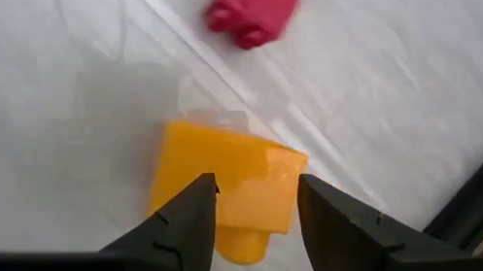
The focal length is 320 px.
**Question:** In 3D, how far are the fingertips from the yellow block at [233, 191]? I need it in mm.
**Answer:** 24 millimetres.

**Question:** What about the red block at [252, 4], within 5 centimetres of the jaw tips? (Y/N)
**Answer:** N.

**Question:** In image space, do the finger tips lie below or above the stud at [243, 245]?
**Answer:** Above.

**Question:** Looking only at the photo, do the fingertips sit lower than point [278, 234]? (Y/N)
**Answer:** N.

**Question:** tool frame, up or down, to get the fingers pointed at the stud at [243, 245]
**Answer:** Down.

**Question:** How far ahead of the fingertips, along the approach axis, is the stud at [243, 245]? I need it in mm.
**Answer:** 17 millimetres.

